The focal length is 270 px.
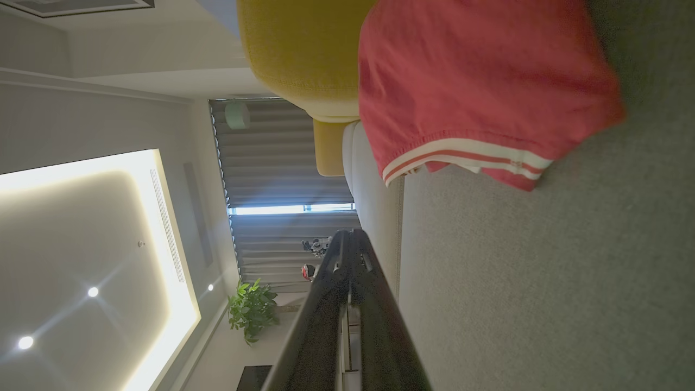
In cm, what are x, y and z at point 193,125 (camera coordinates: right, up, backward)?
(-206.8, 121.6, -353.6)

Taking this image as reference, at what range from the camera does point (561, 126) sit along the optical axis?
0.347ft

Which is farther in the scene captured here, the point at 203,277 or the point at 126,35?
the point at 203,277

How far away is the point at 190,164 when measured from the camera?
352.2cm

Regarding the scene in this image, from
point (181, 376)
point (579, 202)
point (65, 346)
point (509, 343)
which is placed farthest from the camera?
point (181, 376)

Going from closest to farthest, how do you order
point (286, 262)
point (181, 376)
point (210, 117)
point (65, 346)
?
point (65, 346)
point (181, 376)
point (210, 117)
point (286, 262)

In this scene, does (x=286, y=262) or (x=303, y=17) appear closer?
(x=303, y=17)

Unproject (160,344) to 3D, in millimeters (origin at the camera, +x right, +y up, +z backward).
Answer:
(-2048, -1403, -2863)

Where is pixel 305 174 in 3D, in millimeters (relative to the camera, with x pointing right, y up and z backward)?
(-612, 623, -3903)

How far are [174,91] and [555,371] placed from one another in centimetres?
332.1

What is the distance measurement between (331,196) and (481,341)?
12.639ft

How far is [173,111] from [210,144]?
60.1 cm

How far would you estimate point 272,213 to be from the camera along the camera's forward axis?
403.7 cm

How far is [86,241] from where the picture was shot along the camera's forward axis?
80.48 inches

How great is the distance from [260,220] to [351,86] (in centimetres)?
378.1

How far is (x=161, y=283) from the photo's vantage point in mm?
2911

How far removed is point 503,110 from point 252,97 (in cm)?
384.7

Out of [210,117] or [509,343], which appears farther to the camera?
[210,117]

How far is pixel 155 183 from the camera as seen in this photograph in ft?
9.23

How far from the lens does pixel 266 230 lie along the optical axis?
13.481 feet

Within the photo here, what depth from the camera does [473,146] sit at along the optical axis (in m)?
0.15

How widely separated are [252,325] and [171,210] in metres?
1.76

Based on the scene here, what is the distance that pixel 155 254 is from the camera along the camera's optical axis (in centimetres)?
283.1
